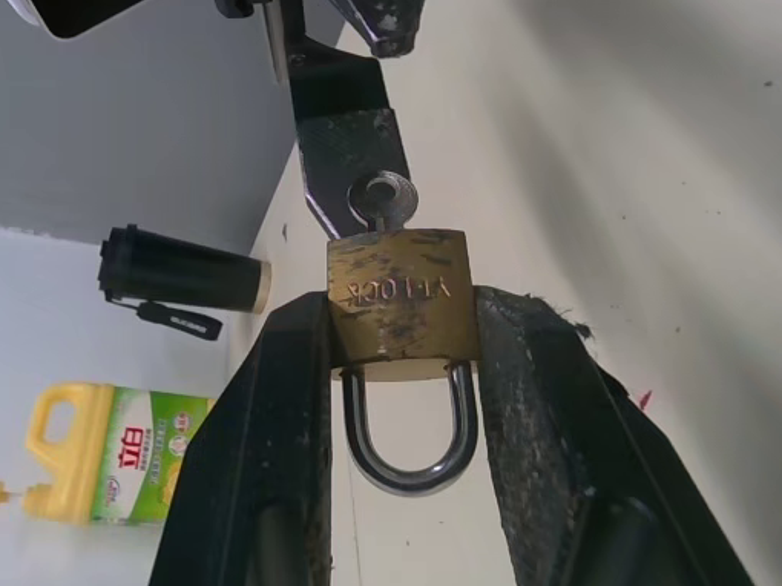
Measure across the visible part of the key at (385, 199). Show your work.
Physical span ≈ 1.3 cm
Opposite edges: (362, 218), (409, 181)
Span in the image = √((409 - 362)² + (218 - 181)²) = 60 px
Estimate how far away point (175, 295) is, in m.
0.58
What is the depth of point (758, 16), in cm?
16.2
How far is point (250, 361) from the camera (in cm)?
7.6
